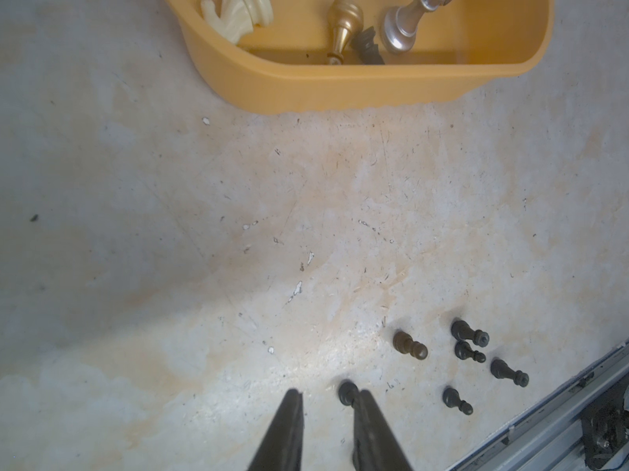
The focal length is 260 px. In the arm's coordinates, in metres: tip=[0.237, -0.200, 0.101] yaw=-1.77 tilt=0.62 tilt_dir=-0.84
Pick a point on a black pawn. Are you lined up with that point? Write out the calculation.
Black pawn: at (501, 370)
Going straight down, the gripper lands at: (267, 328)
Offset right in the image: about 0.219 m
Offset up in the image: about -0.059 m
Image right, in the arm's axes = (cos(yaw), sin(yaw)) = (cos(-1.77), sin(-1.77)) = (-0.198, -0.980)
Image up, in the arm's axes = (-sin(yaw), cos(yaw)) = (0.980, -0.198)
Move = offset right * image right + offset up * image up = 0.219 * (-0.198, -0.980) + (-0.059) * (0.980, -0.198) = (-0.101, -0.203) m
New position = tip + move = (0.237, -0.200) + (-0.101, -0.203) = (0.136, -0.403) m
Distance to move = sqrt((-0.101)^2 + (-0.203)^2) = 0.227 m
Lined up (within 0.02 m)? 0.227 >= 0.02, so no
